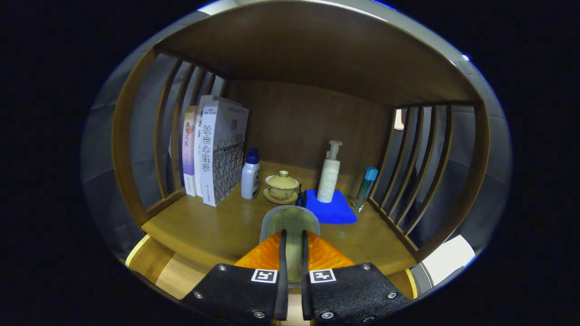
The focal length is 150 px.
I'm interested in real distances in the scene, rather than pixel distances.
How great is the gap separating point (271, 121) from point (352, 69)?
0.272m

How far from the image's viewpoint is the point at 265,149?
42.7cm

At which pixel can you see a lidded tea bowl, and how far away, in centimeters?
(282, 184), 33.4 centimeters

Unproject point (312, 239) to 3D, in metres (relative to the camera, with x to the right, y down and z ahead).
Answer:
(0.017, 0.074, 0.121)

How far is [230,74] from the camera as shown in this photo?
298 mm

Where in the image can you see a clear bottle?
(365, 188)

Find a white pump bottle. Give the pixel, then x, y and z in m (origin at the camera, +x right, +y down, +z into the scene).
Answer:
(329, 174), at (0.085, 0.014, 0.356)

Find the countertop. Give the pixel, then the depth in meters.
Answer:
(213,227), 0.225 meters

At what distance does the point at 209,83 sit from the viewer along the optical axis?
26.8cm

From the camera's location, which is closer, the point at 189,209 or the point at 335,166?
the point at 189,209

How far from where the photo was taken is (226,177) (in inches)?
12.97

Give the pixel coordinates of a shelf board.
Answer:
(308, 49)

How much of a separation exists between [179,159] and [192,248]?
0.217m

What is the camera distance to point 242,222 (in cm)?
26.2

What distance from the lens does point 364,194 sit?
365mm

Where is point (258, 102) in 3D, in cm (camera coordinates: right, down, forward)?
(-10.4, -22.2, 38.4)

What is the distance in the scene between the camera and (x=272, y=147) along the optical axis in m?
0.426

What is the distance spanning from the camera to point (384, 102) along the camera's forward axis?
1.096 feet

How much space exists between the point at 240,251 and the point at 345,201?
0.984 feet

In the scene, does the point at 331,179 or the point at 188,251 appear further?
the point at 331,179

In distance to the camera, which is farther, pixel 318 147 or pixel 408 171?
pixel 318 147

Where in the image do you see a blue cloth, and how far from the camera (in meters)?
[333,211], 0.322 meters

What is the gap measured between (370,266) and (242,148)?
408 mm
